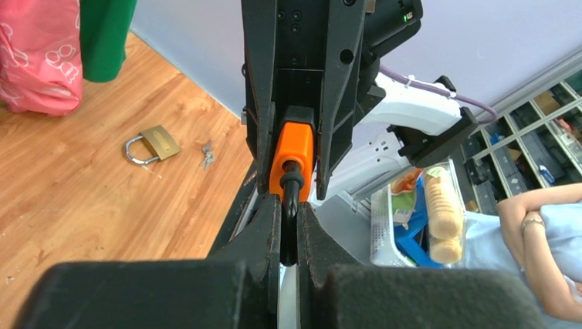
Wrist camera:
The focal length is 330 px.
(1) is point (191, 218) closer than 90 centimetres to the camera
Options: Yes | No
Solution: Yes
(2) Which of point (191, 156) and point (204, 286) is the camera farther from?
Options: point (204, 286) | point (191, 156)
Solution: point (191, 156)
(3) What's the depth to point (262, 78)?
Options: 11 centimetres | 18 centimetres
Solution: 18 centimetres
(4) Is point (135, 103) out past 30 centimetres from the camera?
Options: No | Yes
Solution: Yes
